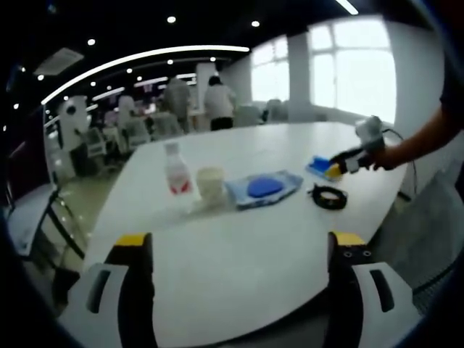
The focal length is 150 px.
If someone looked at this image through the back of the sheet, on which side of the pale paper cup would they see the glossy blue pack, left or right?
A: left
B: right
A
Project the centers of the glossy blue pack and the pale paper cup onto the image's horizontal axis. Which end of the resulting interval, right or left, comes from the pale paper cup?
A: right
B: left
B
If the camera moved only as far as the pale paper cup is away, would it still fall short of the glossy blue pack?
A: no
B: yes
B
Suppose one were moved onto the camera's line of sight to the other, both keeping their distances. Which of the pale paper cup or the glossy blue pack would do the blocking?
A: the pale paper cup
B: the glossy blue pack
A
